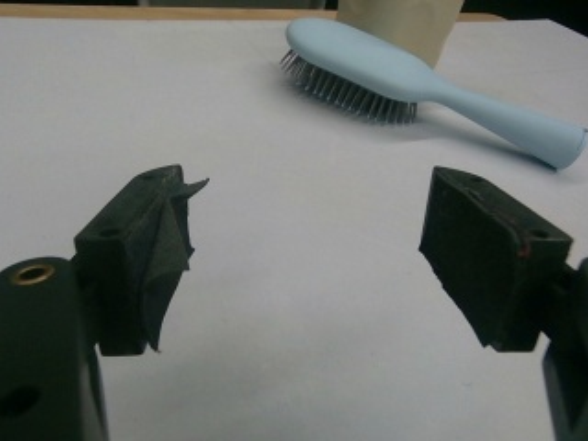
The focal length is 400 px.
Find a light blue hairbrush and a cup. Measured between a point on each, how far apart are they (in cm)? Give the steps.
Light blue hairbrush: pixel (353, 68), depth: about 27.1 cm
Cup: pixel (412, 22), depth: about 31.1 cm
Offset in the image plane: about 7.4 cm
Depth offset = 31.1 - 27.1 = 4.0 cm
Straight-line distance = sqrt(offset in the image plane^2 + depth offset^2) = sqrt(7.4^2 + 4.0^2) = 8.4 cm
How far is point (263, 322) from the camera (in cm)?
15.7
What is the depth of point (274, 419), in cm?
13.2
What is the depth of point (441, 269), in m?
0.104
